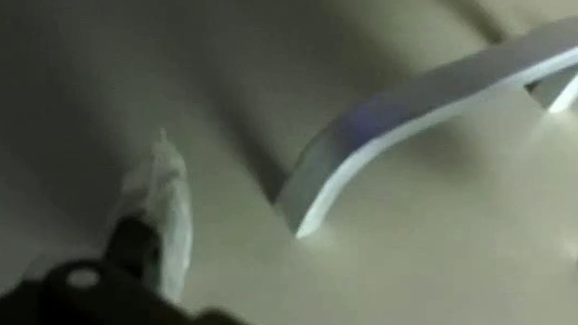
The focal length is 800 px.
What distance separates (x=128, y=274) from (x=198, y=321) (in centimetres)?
2.4

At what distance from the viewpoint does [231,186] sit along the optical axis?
0.564ft

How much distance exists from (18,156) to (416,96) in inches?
3.30

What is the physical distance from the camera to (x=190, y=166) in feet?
0.568

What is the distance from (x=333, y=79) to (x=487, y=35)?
0.168ft

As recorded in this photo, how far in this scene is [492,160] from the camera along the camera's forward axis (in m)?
0.193

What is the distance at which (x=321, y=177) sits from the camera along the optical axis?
159 mm

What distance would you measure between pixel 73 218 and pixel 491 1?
0.456ft

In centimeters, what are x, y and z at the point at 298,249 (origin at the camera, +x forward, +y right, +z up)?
(16.6, 0.2, -1.8)

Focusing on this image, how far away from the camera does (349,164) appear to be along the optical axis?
0.519ft

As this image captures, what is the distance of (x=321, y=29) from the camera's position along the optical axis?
0.690 ft

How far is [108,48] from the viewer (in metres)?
0.189

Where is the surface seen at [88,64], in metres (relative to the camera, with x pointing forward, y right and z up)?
(0.185, -0.048, 0.023)

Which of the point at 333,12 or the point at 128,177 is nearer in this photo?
the point at 128,177

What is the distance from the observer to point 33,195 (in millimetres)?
159

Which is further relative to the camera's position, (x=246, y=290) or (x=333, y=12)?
(x=333, y=12)

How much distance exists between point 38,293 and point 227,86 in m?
0.087

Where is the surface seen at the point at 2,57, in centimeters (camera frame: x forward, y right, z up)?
(18.0, -6.7, 2.4)

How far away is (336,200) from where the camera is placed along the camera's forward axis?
6.92 inches

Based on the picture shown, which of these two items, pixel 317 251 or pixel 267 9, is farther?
pixel 267 9

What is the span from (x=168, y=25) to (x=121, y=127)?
0.036m
